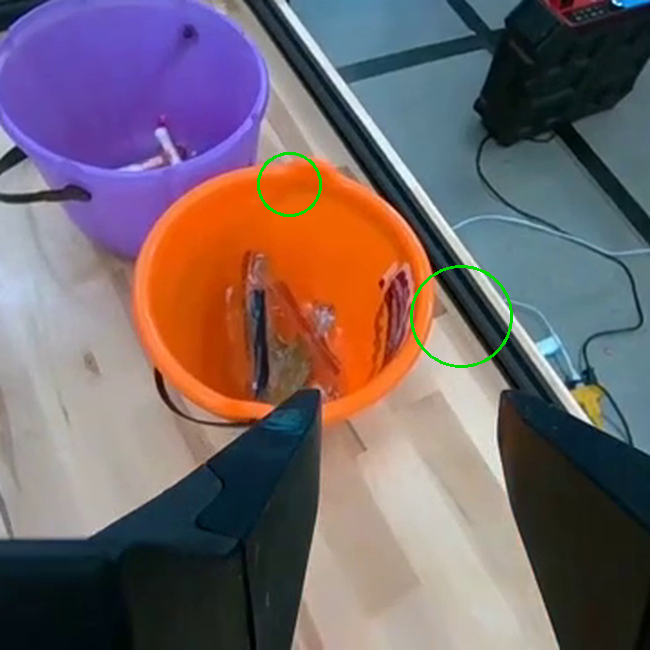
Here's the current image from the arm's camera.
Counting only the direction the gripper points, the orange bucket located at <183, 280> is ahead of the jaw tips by 25.2 cm.
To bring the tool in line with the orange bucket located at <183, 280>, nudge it left.
